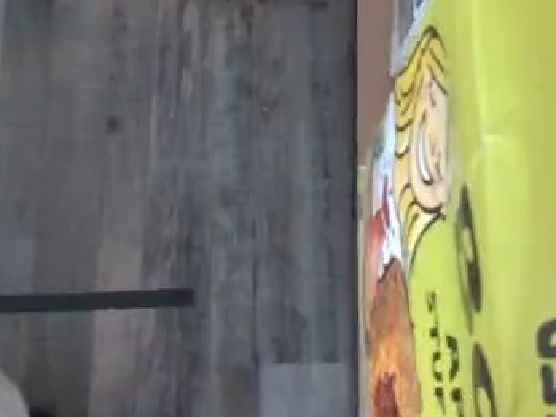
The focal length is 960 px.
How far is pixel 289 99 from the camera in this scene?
1.100m

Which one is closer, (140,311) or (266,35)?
(140,311)

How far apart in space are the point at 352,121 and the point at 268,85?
0.349 ft

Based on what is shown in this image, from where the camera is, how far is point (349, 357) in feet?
3.376

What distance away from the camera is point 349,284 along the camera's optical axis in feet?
3.440

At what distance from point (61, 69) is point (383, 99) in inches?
14.60

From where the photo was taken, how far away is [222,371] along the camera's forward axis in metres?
1.024

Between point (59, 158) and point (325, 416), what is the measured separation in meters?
0.404

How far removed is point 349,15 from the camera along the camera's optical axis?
3.697ft

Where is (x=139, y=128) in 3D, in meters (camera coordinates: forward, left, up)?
(1.091, 0.155, 0.091)

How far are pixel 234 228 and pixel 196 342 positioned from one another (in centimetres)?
12.9

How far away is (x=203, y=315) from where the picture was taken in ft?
3.407

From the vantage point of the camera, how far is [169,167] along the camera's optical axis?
1079mm

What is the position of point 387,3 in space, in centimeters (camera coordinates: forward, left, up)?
(104.7, -12.1, 22.6)

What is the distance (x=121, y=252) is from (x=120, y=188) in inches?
2.80

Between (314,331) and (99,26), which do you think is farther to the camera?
(99,26)

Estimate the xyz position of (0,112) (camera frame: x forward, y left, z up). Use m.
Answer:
(1.100, 0.307, 0.108)

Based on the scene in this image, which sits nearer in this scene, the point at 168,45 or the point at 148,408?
the point at 148,408

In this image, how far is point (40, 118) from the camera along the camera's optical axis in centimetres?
109.6

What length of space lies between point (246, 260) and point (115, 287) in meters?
0.140

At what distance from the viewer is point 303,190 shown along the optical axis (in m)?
1.074
